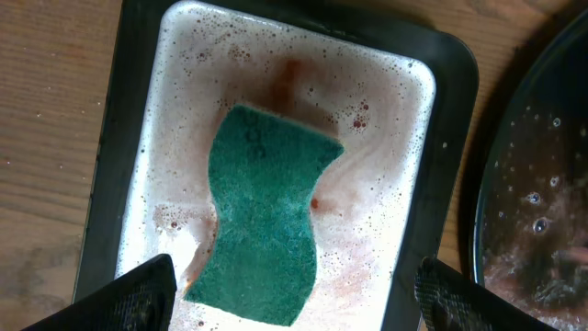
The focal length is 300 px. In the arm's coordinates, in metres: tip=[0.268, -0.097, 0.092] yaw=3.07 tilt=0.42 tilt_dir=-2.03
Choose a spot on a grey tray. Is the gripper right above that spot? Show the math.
Grey tray: at (447, 138)
Spot straight below the gripper: (271, 213)
Gap right in the picture ≈ 0.118 m
Gap up in the picture ≈ 0.046 m
Picture right, in the arm's axes = (cos(yaw), sin(yaw)) = (cos(3.07), sin(3.07)) = (-0.997, 0.072)
Picture up, in the arm's axes = (-sin(yaw), cos(yaw)) = (-0.072, -0.997)
Move = gap right · picture right + gap up · picture up = 0.118 · (-0.997, 0.072) + 0.046 · (-0.072, -0.997) = (-0.121, -0.037) m
New position = tip + move = (0.268, -0.097) + (-0.121, -0.037) = (0.147, -0.134) m
Distance to move = √((-0.121)² + (-0.037)²) = 0.127 m
Lined up (within 0.02 m)? 0.127 ≥ 0.02, so no
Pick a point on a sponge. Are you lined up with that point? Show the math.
Sponge: at (262, 216)
Spot straight below the gripper: (271, 213)
Gap right in the picture ≈ -0.006 m
Gap up in the picture ≈ -0.001 m
Picture right, in the arm's axes = (cos(yaw), sin(yaw)) = (cos(3.07), sin(3.07)) = (-0.997, 0.072)
Picture up, in the arm's axes = (-sin(yaw), cos(yaw)) = (-0.072, -0.997)
Move = gap right · picture right + gap up · picture up = -0.006 · (-0.997, 0.072) + (-0.001) · (-0.072, -0.997) = (0.006, 0.001) m
New position = tip + move = (0.268, -0.097) + (0.006, 0.001) = (0.274, -0.096) m
Distance to move = √(0.006² + 0.001²) = 0.006 m
Lined up (within 0.02 m)? 0.006 < 0.02, so yes
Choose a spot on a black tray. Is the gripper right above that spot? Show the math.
Black tray: at (448, 92)
Spot straight below the gripper: (271, 213)
Gap right in the picture ≈ 0.116 m
Gap up in the picture ≈ 0.075 m
Picture right, in the arm's axes = (cos(yaw), sin(yaw)) = (cos(3.07), sin(3.07)) = (-0.997, 0.072)
Picture up, in the arm's axes = (-sin(yaw), cos(yaw)) = (-0.072, -0.997)
Move = gap right · picture right + gap up · picture up = 0.116 · (-0.997, 0.072) + 0.075 · (-0.072, -0.997) = (-0.121, -0.066) m
New position = tip + move = (0.268, -0.097) + (-0.121, -0.066) = (0.147, -0.163) m
Distance to move = √((-0.121)² + (-0.066)²) = 0.138 m
Lined up (within 0.02 m)? 0.138 ≥ 0.02, so no
